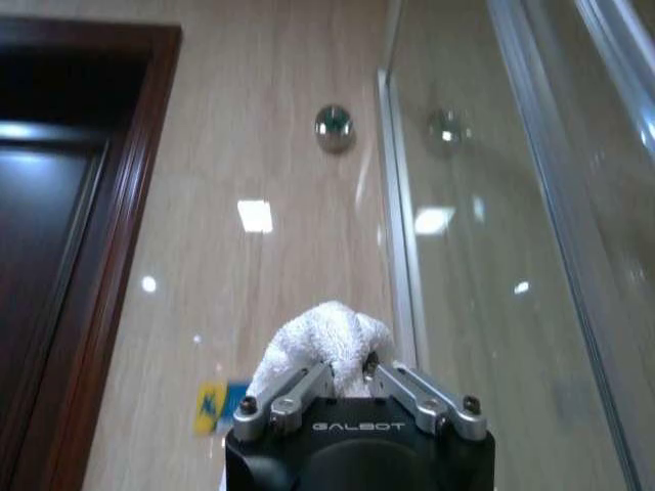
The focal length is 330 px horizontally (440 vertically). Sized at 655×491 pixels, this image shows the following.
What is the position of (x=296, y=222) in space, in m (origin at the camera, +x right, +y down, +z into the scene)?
(-0.071, -0.044, 0.665)

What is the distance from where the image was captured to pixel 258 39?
0.854m

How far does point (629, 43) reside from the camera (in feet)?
0.753

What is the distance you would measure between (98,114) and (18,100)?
0.202m

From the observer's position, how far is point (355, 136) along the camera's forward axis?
749 millimetres

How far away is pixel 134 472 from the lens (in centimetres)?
51.7

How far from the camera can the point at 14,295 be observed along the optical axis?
656 millimetres

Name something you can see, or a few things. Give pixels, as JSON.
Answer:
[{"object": "shower glass", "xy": [491, 234]}]

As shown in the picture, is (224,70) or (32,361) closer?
(32,361)

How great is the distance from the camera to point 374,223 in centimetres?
66.9

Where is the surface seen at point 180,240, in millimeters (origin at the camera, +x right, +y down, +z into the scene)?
(-295, -16, 646)

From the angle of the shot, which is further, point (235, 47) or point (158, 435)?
point (235, 47)

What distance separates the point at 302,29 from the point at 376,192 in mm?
424

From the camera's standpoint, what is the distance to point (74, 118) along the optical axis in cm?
79.5

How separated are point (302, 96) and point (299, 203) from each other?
0.229 metres

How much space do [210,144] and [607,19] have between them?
67.3 centimetres

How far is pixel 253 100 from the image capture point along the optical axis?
777mm

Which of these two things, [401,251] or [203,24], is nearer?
[401,251]
